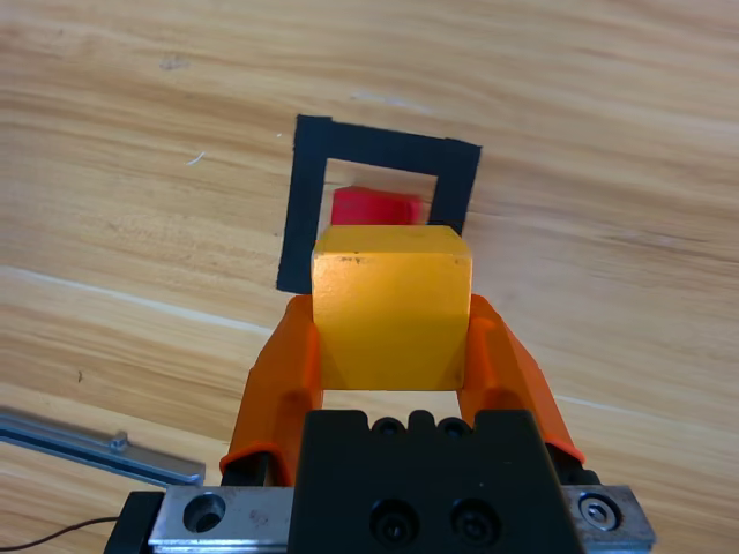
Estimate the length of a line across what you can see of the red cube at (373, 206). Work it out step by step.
Real size ~ 5.0 cm
Edge pixels: (331, 206), (422, 206)
Size in the image = 422 - 331 = 91 px
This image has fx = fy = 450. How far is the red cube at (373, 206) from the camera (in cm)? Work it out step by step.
Distance = focal length * real size / size in the image = 450 * 5.0 / 91 = 24.7 cm
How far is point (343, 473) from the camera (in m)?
0.071
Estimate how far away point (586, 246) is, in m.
0.243
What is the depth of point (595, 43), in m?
0.219
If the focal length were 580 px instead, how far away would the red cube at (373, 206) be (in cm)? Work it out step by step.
Distance = focal length * real size / size in the image = 580 * 5.0 / 91 = 31.9 cm
